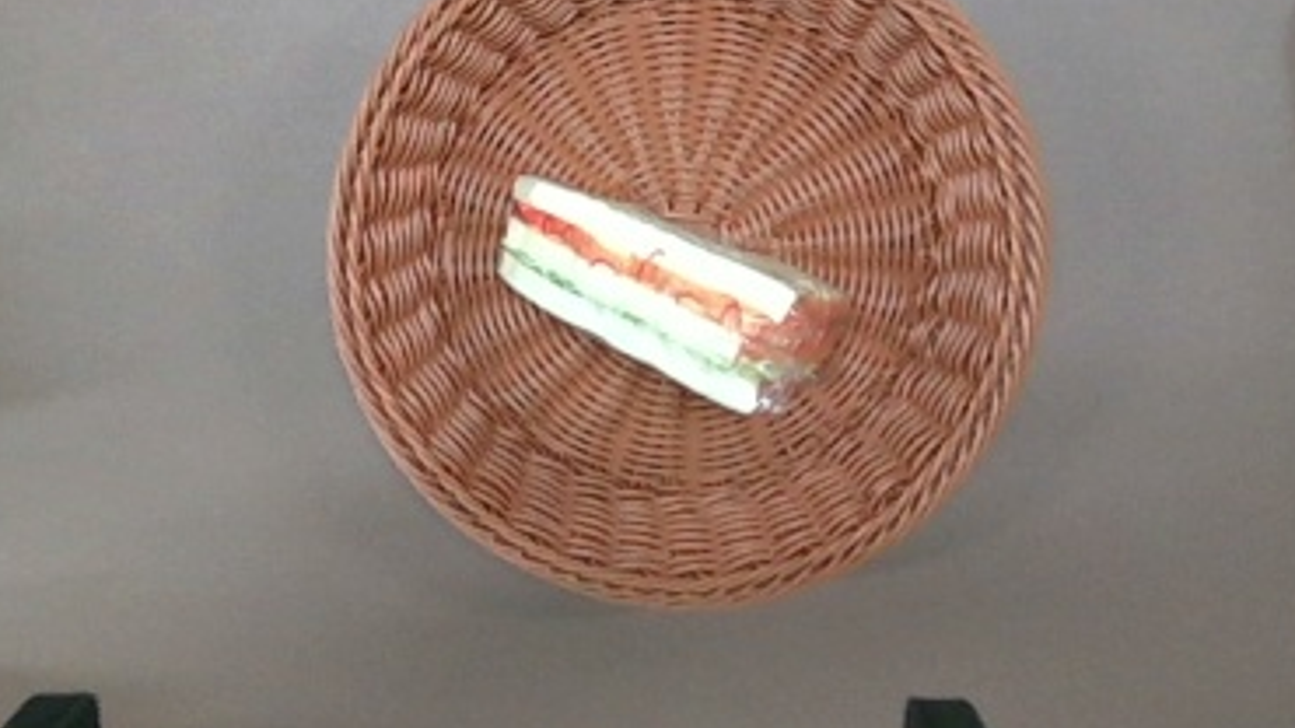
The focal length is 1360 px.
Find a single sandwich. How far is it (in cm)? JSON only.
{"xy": [670, 295], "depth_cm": 51.1}
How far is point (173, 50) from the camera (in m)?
0.607
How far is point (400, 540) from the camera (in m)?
0.626
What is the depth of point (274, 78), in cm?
60.7
